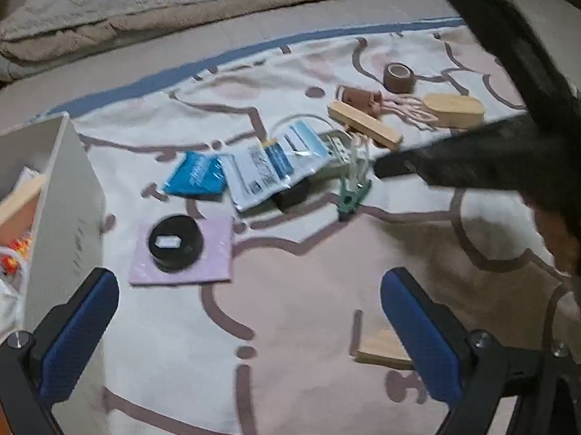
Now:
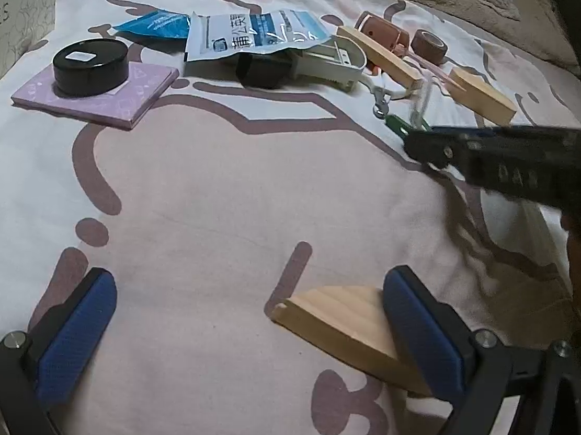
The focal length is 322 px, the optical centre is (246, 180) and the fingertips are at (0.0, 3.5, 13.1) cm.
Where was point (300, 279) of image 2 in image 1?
[362, 333]
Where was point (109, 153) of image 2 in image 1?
[228, 302]
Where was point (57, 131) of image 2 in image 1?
[184, 299]
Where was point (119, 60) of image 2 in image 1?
[194, 231]
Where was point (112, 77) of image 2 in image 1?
[196, 245]
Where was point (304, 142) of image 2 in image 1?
[337, 242]
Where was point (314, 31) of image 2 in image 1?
[314, 146]
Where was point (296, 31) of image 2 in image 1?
[303, 152]
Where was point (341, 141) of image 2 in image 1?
[360, 226]
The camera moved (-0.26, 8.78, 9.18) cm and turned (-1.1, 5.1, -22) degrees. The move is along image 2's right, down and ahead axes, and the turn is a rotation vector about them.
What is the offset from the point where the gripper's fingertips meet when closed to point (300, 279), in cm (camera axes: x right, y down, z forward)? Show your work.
Match in image 1: (362, 333)
Lens distortion: too large to triangulate
Estimated depth: about 11.5 cm
Right of the camera: about 2.0 cm
Down from the camera: about 3.7 cm
From the fingertips = (right, down, depth) - fingertips = (2.0, 3.7, 11.5) - (0.0, 3.5, 13.1) = (2.0, 0.2, -1.6) cm
Between the fingers? maybe
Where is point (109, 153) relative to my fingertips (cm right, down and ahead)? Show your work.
Match in image 1: (228, 302)
Lens distortion: too large to triangulate
Estimated depth: about 14.4 cm
Right of the camera: about -6.6 cm
Down from the camera: about -1.3 cm
From the fingertips = (right, down, depth) - fingertips = (-6.6, -1.3, 14.4) - (0.0, 3.5, 13.1) = (-6.6, -4.8, 1.3) cm
Between the fingers? no
